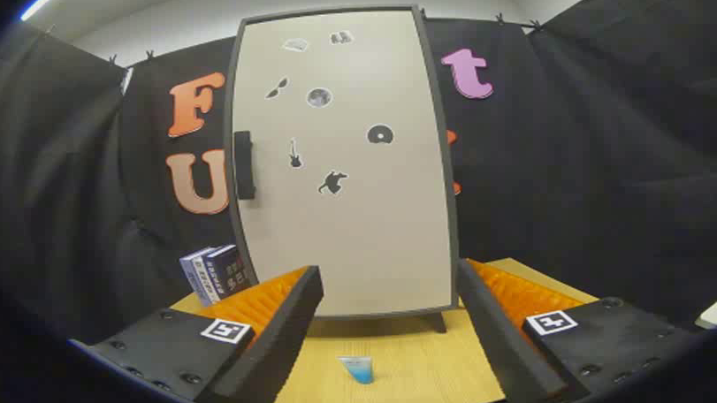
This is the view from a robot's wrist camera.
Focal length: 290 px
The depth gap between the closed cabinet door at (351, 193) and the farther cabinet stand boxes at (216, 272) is 8.5 inches.
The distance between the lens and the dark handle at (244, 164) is 18.9 inches.
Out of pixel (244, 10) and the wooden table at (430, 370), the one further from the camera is pixel (244, 10).
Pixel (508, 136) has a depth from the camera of 44.2 inches.
